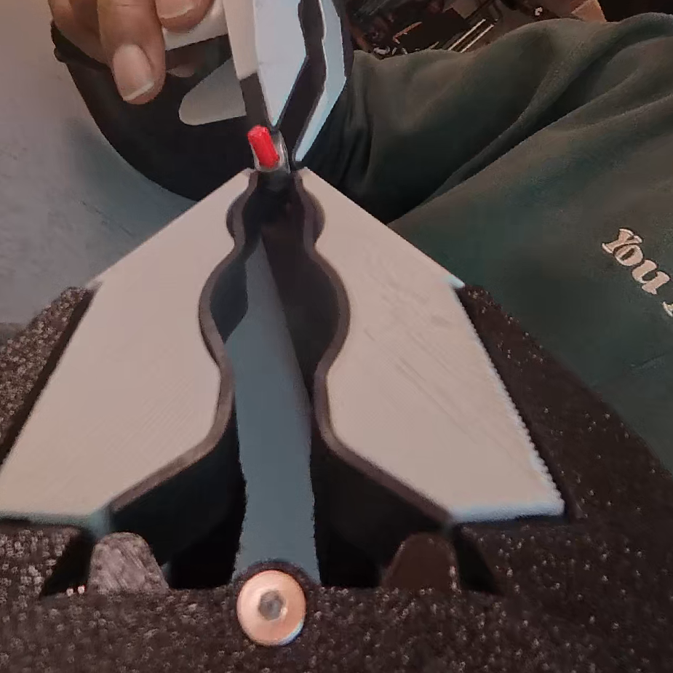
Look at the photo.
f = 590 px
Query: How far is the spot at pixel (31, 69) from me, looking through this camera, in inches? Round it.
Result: Its depth is about 10 in.
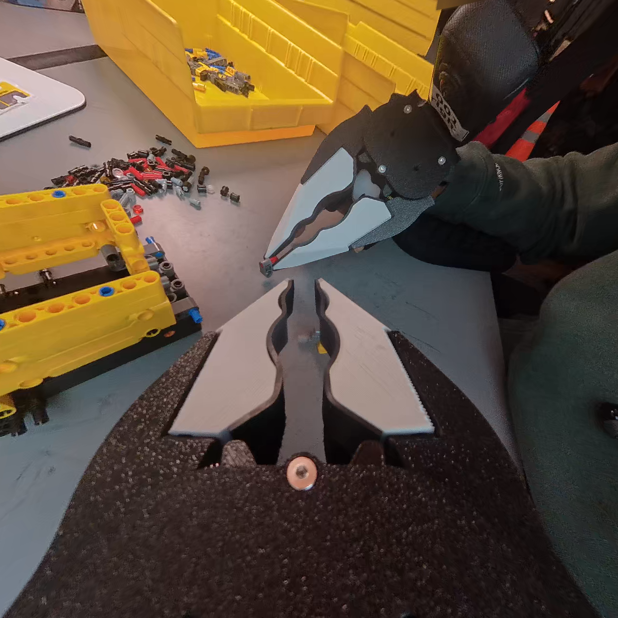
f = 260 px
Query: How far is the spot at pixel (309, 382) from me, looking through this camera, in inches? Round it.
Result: Its depth is about 7 in.
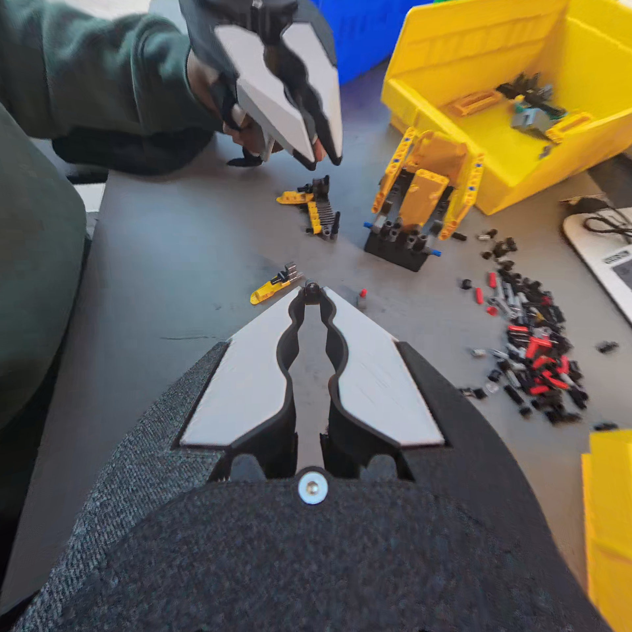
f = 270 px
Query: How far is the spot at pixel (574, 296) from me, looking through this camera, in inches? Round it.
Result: Its depth is about 10 in.
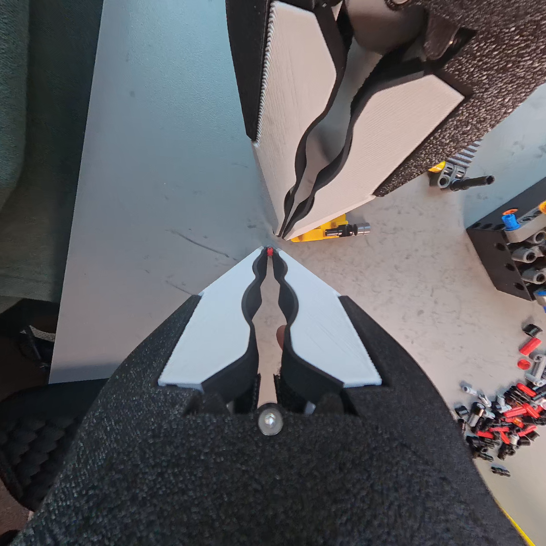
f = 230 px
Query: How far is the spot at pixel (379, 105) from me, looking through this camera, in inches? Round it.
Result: Its depth is about 3 in.
